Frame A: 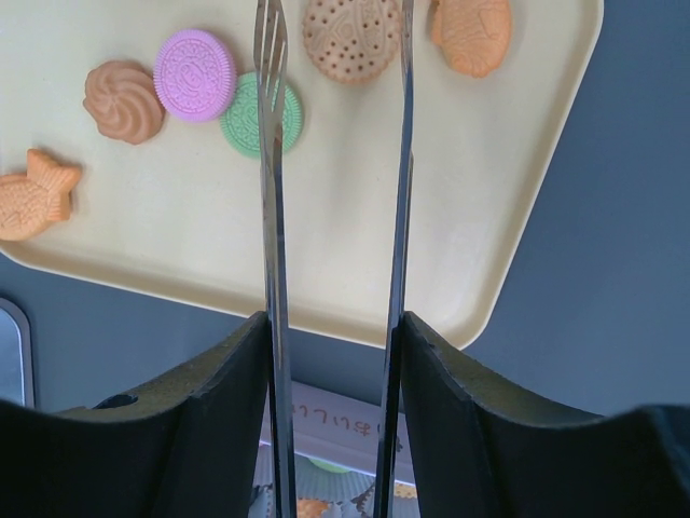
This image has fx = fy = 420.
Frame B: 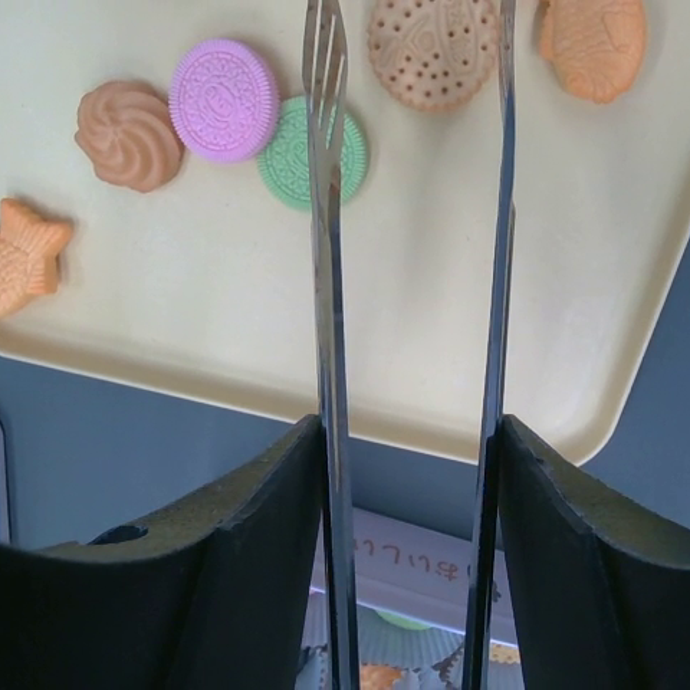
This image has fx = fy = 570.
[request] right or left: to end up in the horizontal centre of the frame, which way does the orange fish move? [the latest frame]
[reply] right
